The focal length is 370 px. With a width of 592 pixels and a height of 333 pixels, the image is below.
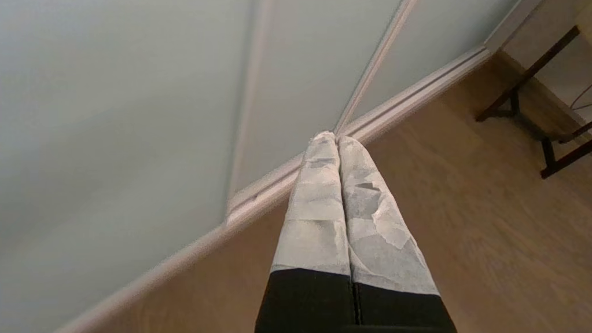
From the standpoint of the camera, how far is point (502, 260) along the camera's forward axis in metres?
1.093

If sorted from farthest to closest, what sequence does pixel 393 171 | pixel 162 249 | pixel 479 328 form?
pixel 393 171 → pixel 479 328 → pixel 162 249

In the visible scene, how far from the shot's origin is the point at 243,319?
0.862m

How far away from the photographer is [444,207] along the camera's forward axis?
118.5cm

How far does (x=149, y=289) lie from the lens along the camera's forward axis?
0.818 meters

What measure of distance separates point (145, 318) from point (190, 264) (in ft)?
0.476

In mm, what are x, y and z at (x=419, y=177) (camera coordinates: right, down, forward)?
(415, 37, 1239)

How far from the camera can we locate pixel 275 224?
100.7cm

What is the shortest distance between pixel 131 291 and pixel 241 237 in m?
0.296

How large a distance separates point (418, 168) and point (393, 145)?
0.116 metres

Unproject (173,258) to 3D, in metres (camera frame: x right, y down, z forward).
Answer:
(-0.260, 0.196, 0.791)

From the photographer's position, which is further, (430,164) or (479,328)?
(430,164)

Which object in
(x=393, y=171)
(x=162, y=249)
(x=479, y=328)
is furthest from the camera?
(x=393, y=171)

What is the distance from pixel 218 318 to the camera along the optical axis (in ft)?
2.781

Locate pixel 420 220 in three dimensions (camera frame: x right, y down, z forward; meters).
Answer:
(0.389, 0.168, 1.152)

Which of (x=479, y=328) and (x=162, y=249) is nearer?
(x=162, y=249)

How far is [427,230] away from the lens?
113.6 centimetres

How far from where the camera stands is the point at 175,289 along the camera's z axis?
2.808 ft

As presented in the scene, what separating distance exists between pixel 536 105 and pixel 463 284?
34.49 inches

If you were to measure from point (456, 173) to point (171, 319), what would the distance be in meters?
0.969

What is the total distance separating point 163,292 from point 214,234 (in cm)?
18.1

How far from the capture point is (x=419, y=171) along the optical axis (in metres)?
1.246
